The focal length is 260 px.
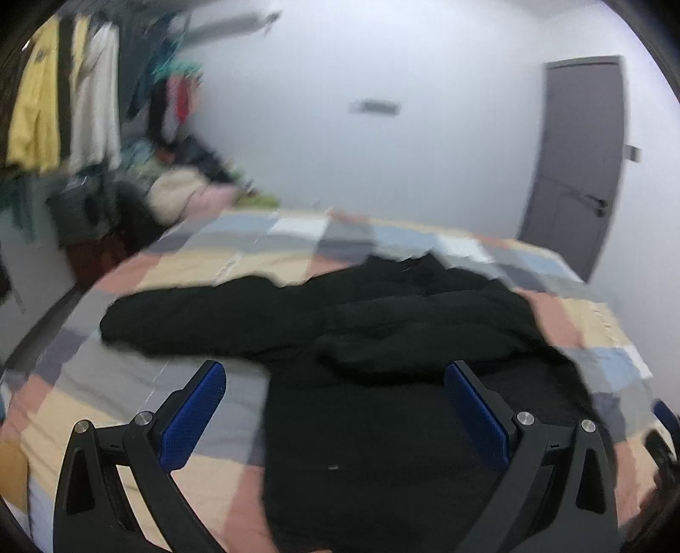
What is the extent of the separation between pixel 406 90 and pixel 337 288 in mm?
1694

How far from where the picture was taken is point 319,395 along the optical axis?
33.0 centimetres

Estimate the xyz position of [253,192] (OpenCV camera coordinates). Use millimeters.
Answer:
(-614, -695, 1822)

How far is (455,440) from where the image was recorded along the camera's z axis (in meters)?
0.255

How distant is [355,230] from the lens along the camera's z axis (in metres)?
0.913

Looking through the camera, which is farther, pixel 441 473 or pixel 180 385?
pixel 180 385

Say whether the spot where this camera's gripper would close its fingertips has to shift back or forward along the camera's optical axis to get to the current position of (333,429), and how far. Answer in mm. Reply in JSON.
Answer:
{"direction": "forward", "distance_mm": 155}

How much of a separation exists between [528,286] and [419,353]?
23.92 inches

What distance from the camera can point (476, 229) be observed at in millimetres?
1891

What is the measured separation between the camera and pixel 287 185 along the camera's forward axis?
1848mm

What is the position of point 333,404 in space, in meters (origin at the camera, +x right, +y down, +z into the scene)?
(-0.001, 0.157, 0.319)

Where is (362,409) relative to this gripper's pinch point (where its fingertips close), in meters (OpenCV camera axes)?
(0.037, 0.125, 0.180)

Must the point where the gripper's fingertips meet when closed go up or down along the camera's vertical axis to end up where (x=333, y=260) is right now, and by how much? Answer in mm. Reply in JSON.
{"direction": "up", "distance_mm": 101}

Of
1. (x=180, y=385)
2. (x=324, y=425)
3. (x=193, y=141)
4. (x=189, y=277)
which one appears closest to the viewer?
(x=324, y=425)

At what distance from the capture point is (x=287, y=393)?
13.20 inches

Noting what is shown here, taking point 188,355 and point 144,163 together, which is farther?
point 144,163

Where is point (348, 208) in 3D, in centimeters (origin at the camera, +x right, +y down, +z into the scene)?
(10.8, -58.1, 191.9)

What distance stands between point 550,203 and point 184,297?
2230 mm

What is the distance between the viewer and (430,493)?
0.201m

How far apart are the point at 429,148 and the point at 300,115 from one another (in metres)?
0.953

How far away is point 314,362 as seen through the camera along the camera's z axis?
37.6 centimetres

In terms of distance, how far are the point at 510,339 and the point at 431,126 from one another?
1.727 m

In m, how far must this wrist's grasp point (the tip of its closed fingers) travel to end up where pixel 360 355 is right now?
0.224

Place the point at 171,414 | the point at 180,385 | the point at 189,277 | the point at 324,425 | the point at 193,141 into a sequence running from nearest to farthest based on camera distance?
1. the point at 171,414
2. the point at 324,425
3. the point at 180,385
4. the point at 189,277
5. the point at 193,141

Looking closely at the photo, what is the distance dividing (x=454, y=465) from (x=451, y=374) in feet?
0.748

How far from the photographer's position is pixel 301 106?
152.0 centimetres

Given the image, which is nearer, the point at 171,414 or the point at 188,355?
the point at 171,414
